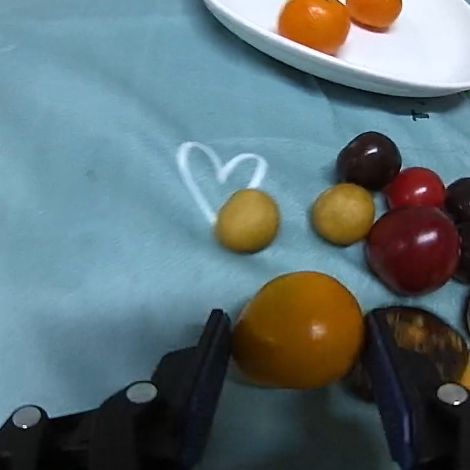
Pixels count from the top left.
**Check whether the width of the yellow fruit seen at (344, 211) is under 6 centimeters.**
yes

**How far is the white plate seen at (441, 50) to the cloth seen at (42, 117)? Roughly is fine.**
about 30 centimeters

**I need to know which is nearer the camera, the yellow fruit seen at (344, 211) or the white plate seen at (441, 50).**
the yellow fruit

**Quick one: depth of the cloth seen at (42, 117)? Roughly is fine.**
about 17 centimeters

